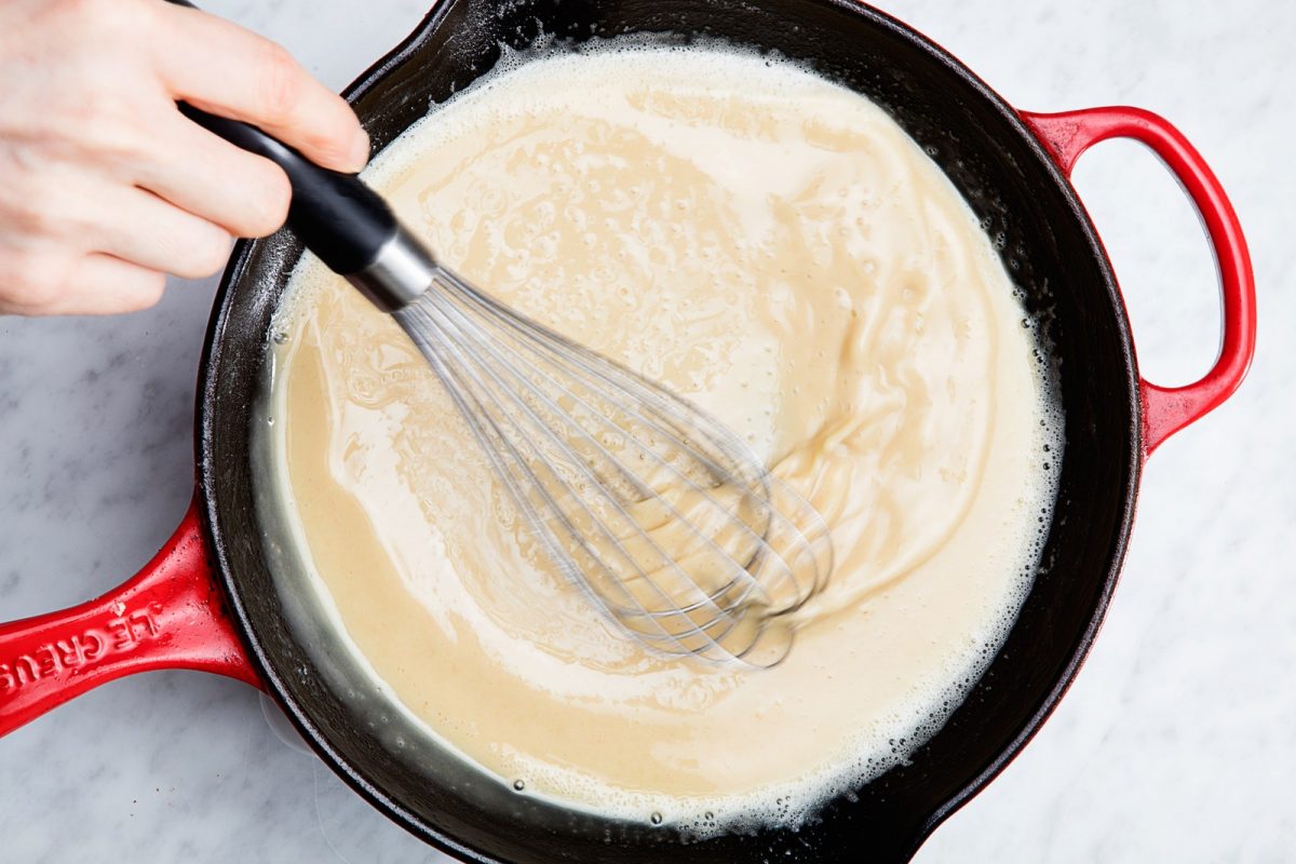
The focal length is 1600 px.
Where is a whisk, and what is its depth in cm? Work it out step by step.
Pixel: (581, 442)
Edge pixels: (181, 105), (788, 634)
Size in the image = sqrt((788 - 181)^2 + (634 - 105)^2) = 805 px
Actual size ≈ 26.3 cm
Depth = focal length * actual size / size in the image = 1600 * 26.3 / 805 = 52.3 cm
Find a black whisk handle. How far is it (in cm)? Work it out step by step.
Pixel: (318, 199)
Edge pixels: (180, 103), (377, 251)
Size in the image = sqrt((377 - 180)^2 + (251 - 103)^2) = 246 px
Actual size ≈ 6.2 cm
Depth = focal length * actual size / size in the image = 1600 * 6.2 / 246 = 40.3 cm
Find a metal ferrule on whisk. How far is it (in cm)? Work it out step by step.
Pixel: (396, 272)
Edge pixels: (368, 297), (426, 246)
Size in the image = sqrt((426 - 368)^2 + (297 - 246)^2) = 77 px
Actual size ≈ 2.0 cm
Depth = focal length * actual size / size in the image = 1600 * 2.0 / 77 = 41.6 cm
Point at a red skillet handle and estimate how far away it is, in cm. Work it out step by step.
Pixel: (1223, 240)
Edge pixels: (1121, 108), (1225, 397)
Size in the image = sqrt((1225 - 1121)^2 + (397 - 108)^2) = 307 px
Actual size ≈ 9.7 cm
Depth = focal length * actual size / size in the image = 1600 * 9.7 / 307 = 50.6 cm
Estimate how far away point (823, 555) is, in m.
0.527
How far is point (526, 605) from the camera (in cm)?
53.4
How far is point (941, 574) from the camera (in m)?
0.546
